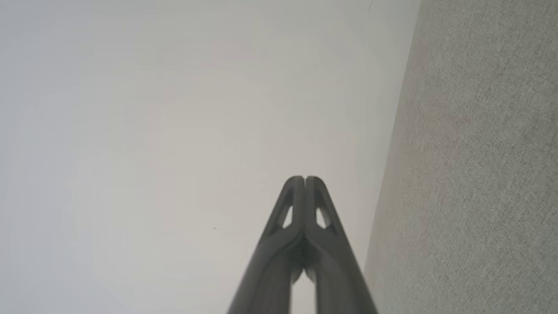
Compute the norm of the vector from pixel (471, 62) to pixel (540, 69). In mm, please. 67 millimeters
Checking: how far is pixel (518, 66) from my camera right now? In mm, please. 165 millimeters
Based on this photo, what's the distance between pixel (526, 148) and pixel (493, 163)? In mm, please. 30 millimeters
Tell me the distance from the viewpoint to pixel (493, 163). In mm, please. 192 millimeters
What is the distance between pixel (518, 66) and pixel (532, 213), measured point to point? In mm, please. 80 millimeters
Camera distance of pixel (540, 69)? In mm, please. 150 millimeters
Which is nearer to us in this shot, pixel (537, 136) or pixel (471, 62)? pixel (537, 136)
